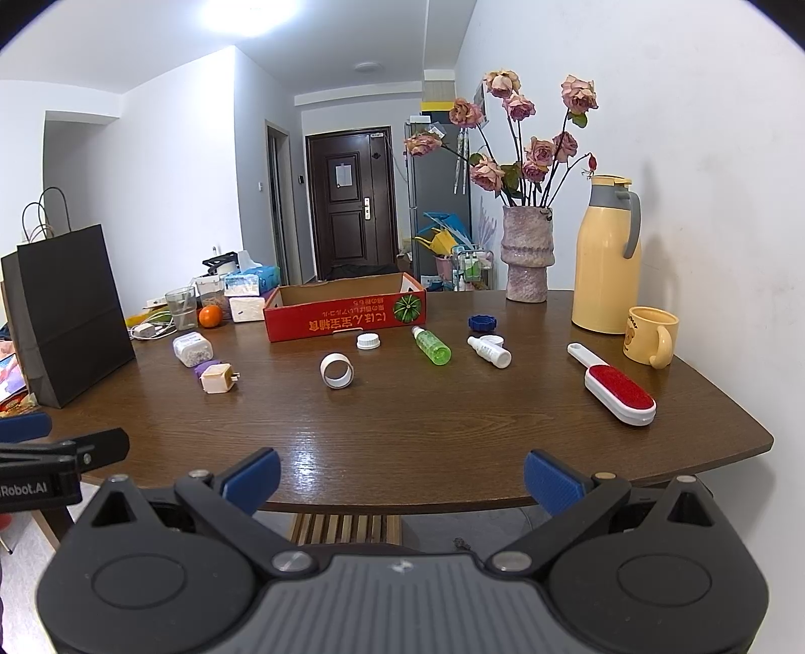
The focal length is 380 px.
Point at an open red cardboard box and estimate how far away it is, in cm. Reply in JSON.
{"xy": [346, 319], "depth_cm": 73.9}
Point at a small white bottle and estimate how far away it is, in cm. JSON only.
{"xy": [488, 351], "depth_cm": 56.7}
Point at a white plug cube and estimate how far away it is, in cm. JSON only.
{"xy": [216, 377], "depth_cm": 52.3}
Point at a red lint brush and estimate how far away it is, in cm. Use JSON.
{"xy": [614, 385], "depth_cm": 42.6}
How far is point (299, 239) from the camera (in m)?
4.450
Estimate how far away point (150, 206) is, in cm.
267.1
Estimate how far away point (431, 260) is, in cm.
336.9
